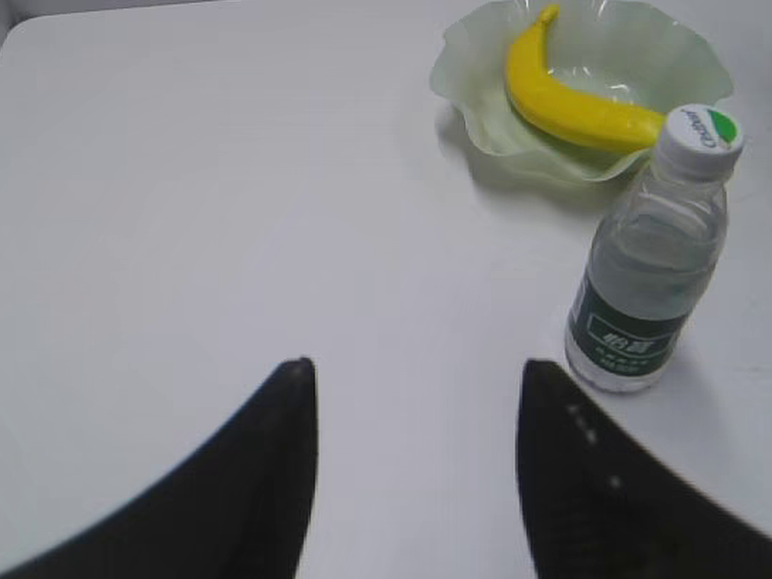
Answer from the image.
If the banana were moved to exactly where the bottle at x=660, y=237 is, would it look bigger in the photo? Yes.
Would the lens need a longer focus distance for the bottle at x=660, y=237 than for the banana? No.
